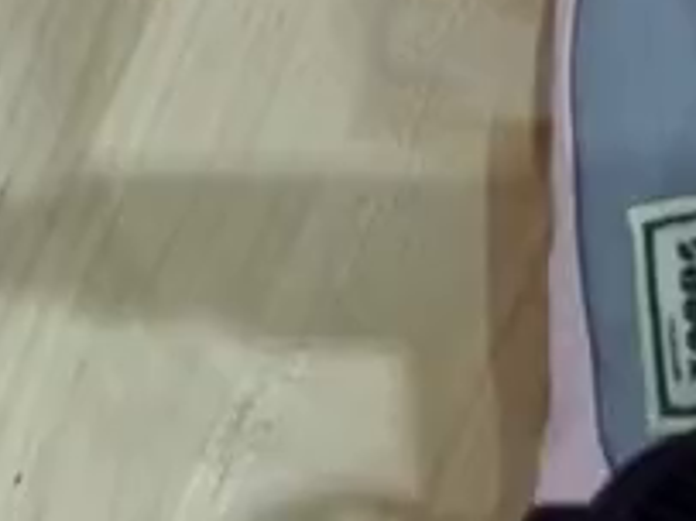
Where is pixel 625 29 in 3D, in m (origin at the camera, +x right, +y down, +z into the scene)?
(0.046, -0.038, 0.208)

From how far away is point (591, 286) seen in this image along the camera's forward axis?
0.207m

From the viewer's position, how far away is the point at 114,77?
0.268 m

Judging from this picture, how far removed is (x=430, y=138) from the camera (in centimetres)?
26.6

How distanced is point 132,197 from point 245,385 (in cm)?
4.5

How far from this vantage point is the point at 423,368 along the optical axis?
0.260 m

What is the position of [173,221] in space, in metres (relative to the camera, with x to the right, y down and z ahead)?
(-0.035, -0.008, 0.264)

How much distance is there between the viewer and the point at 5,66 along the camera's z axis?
26.8 centimetres

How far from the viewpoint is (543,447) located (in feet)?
0.827

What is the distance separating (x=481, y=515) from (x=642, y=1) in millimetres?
109

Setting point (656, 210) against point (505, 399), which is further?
point (505, 399)

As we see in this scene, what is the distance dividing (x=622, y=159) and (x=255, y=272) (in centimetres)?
8.8

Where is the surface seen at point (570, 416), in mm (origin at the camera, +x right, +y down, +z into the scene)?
(39, 27, 214)

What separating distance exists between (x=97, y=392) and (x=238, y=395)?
0.028 metres

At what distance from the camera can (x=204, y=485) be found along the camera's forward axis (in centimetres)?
25.6

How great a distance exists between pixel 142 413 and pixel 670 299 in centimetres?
11.4

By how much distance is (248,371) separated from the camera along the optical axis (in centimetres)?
25.9

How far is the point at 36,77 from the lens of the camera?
0.880 feet

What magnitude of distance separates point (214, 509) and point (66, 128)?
0.083m
